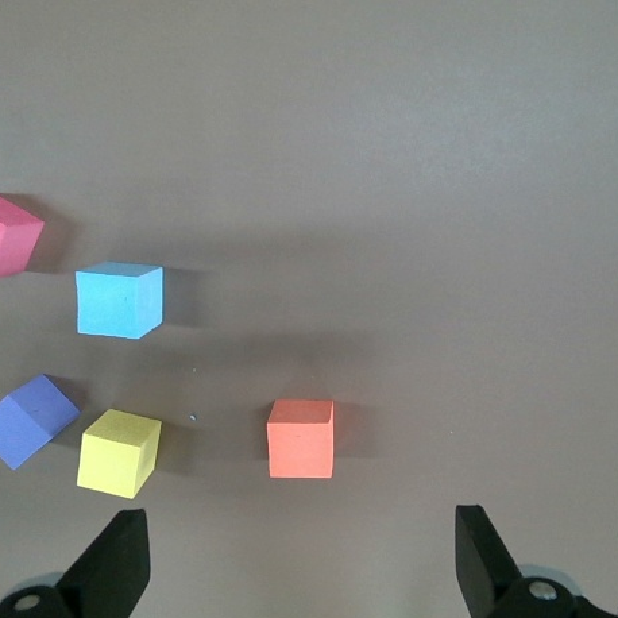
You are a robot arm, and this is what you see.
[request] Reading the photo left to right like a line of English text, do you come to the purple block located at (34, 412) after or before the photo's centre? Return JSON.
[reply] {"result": "before"}
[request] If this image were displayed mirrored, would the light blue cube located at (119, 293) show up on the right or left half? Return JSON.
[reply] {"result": "right"}
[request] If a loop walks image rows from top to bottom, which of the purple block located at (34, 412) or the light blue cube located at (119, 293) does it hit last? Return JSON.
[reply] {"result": "the purple block"}
